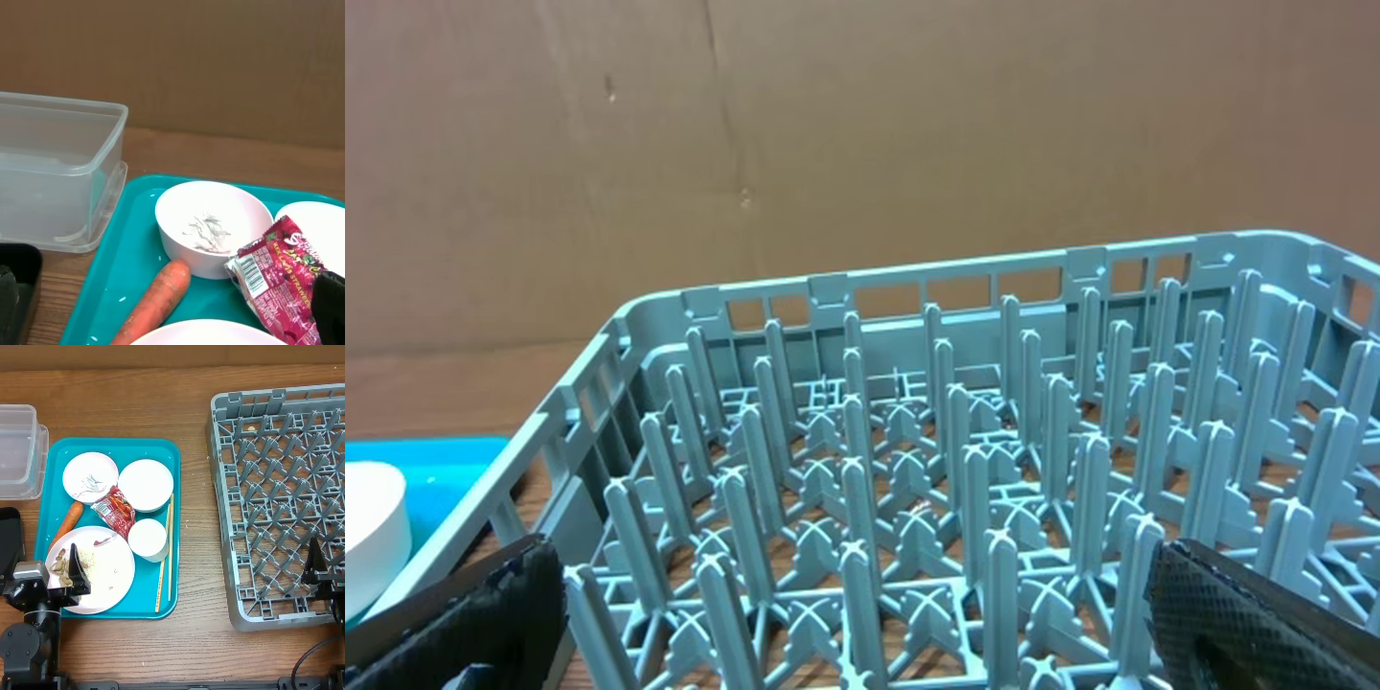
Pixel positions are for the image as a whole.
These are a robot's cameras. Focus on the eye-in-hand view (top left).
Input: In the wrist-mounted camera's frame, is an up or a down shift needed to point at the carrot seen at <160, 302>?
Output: Down.
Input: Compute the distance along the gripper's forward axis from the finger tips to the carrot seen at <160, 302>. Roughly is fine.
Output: Approximately 11 centimetres.
